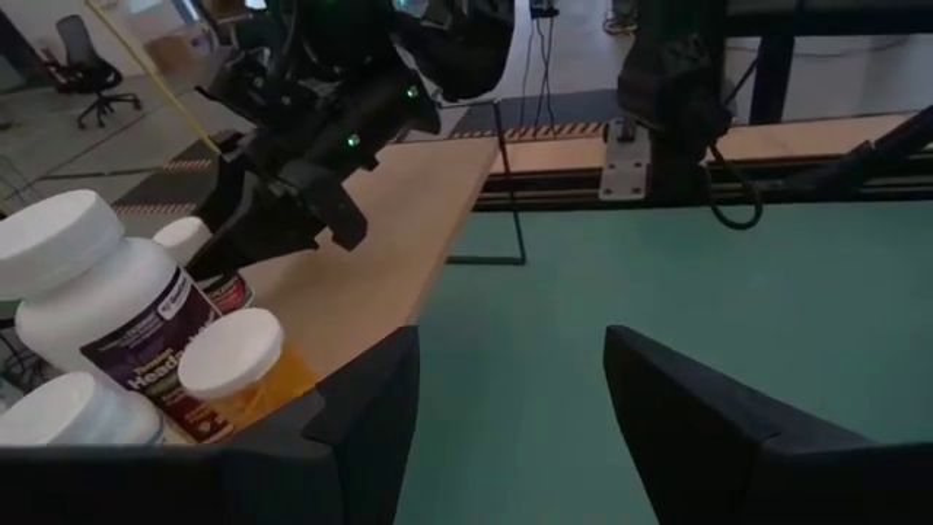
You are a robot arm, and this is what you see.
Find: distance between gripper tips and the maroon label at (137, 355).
Looks like 7.0 inches.

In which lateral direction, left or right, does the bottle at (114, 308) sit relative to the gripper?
I'd say left.

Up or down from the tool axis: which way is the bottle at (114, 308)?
It's down.

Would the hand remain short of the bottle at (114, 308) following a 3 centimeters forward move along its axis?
Yep

